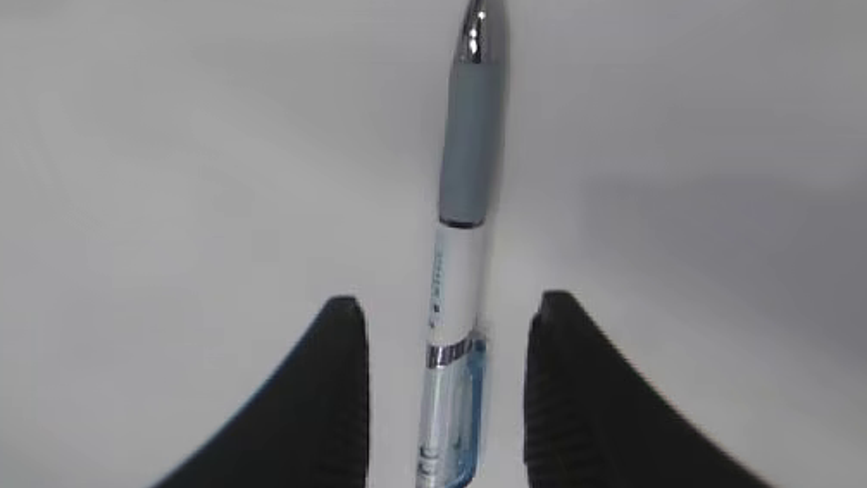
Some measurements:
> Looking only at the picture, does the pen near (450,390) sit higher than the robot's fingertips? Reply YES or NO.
NO.
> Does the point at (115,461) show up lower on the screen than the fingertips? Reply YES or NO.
YES.
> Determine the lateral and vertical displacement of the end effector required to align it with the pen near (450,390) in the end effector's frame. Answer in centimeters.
Right 0.4 centimeters, down 7.3 centimeters.
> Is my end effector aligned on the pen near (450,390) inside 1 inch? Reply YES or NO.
NO
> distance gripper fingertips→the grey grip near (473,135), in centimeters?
roughly 7.5 centimeters
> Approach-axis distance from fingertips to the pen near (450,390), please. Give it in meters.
Approx. 0.069 meters.
